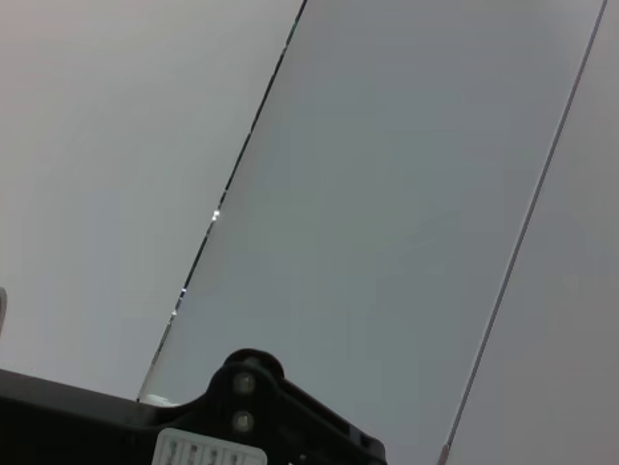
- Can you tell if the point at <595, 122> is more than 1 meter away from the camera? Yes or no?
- no
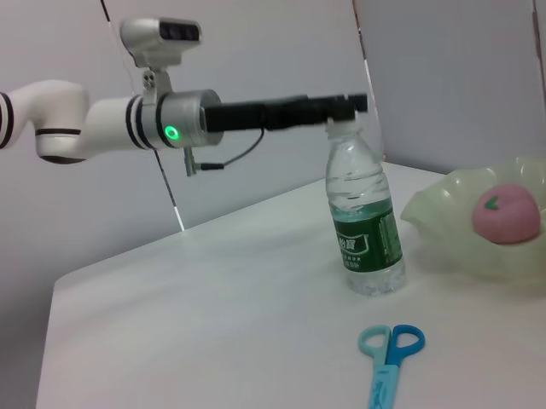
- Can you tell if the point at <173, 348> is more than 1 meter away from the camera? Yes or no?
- no
